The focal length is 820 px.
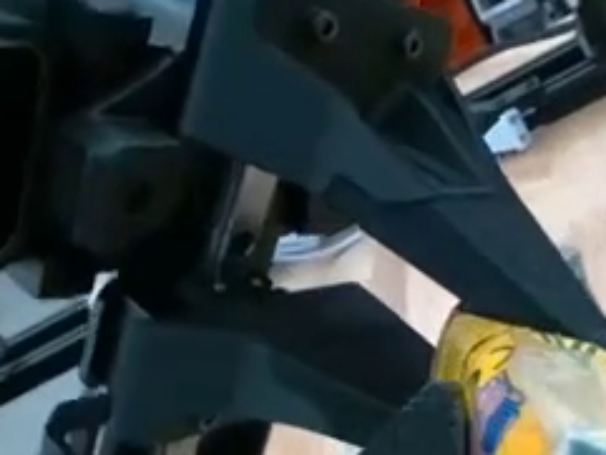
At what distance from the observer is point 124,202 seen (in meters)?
0.147

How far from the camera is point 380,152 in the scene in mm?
126

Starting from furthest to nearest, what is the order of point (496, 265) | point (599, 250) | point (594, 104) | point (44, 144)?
point (594, 104) → point (599, 250) → point (44, 144) → point (496, 265)

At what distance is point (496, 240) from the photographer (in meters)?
0.123

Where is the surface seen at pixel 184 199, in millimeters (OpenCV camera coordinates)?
(-21, -5, 154)

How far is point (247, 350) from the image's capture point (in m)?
0.154

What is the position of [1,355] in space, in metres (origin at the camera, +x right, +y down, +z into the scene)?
(-0.248, 0.109, 0.728)

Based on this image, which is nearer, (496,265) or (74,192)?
(496,265)

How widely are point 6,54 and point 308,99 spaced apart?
1.85 inches

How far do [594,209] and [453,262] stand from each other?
32.0 centimetres

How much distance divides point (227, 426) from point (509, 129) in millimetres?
393

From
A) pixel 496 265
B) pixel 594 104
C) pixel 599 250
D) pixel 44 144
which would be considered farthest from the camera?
pixel 594 104

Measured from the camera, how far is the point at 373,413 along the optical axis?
0.149m

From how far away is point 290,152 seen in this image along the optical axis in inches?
5.18

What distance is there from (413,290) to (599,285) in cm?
11.7

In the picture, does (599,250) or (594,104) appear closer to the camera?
(599,250)

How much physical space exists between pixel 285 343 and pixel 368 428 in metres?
0.023

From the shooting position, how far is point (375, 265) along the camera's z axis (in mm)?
503

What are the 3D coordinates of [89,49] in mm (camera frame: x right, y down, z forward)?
(-35, -30, 148)

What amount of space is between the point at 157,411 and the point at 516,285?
0.246 ft

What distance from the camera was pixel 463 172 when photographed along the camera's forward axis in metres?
0.134

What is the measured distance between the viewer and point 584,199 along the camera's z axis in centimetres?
42.7

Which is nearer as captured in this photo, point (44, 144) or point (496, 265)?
point (496, 265)
